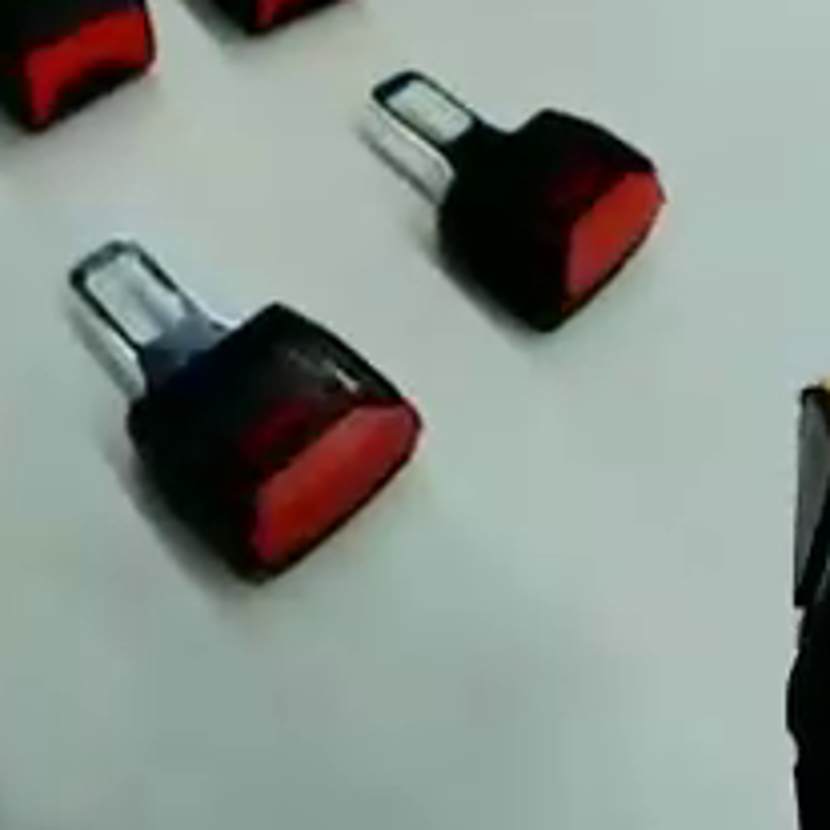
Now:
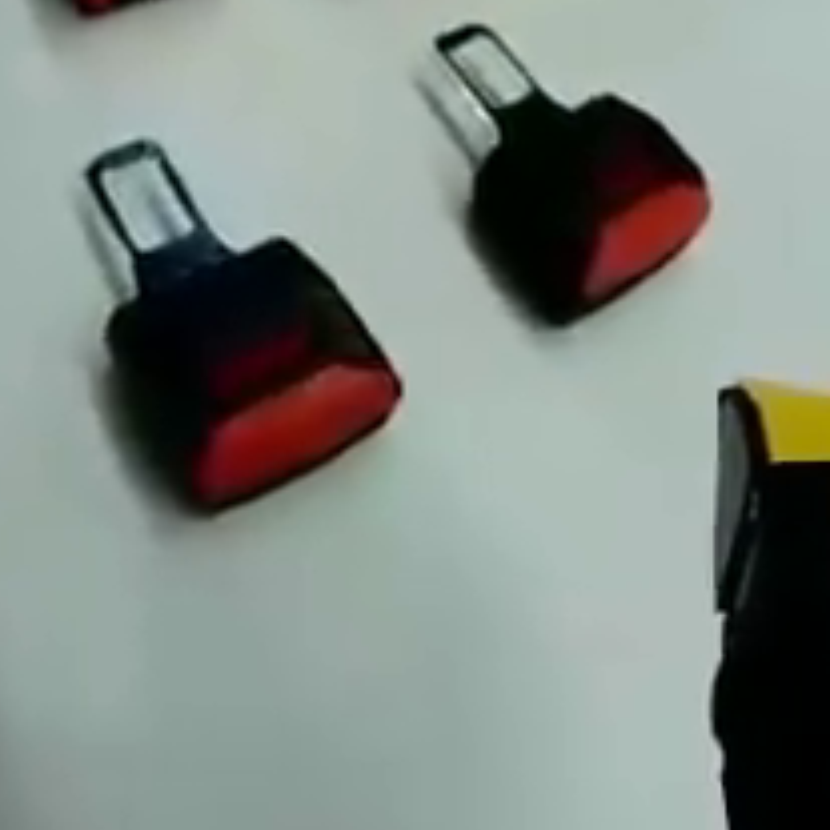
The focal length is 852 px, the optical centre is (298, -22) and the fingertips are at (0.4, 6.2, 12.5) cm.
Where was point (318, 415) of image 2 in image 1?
[349, 461]
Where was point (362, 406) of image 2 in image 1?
[388, 445]
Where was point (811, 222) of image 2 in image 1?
[760, 191]
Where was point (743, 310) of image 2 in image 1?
[720, 285]
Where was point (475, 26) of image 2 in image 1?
[407, 72]
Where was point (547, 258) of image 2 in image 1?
[521, 274]
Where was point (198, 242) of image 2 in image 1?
[192, 326]
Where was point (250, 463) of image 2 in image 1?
[296, 520]
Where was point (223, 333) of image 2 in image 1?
[239, 404]
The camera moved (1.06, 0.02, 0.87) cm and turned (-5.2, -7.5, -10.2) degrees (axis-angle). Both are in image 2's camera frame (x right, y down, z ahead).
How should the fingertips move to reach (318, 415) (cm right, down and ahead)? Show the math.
In image 1: (349, 461)
Lens distortion: too large to triangulate
Depth by eye: about 15.3 cm
Right of the camera: about 0.4 cm
Down from the camera: about 8.7 cm
Offset = (right, down, depth) - fingertips = (0.4, 8.7, 15.3) - (0.4, 6.2, 12.5) = (0.0, 2.5, 2.8) cm
Between the fingers? no
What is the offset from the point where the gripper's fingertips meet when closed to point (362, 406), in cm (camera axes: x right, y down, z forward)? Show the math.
In image 1: (388, 445)
Lens distortion: too large to triangulate
Depth by eye: about 15.8 cm
Right of the camera: about 1.3 cm
Down from the camera: about 8.8 cm
Offset = (right, down, depth) - fingertips = (1.3, 8.8, 15.8) - (0.4, 6.2, 12.5) = (0.9, 2.6, 3.3) cm
Between the fingers? no
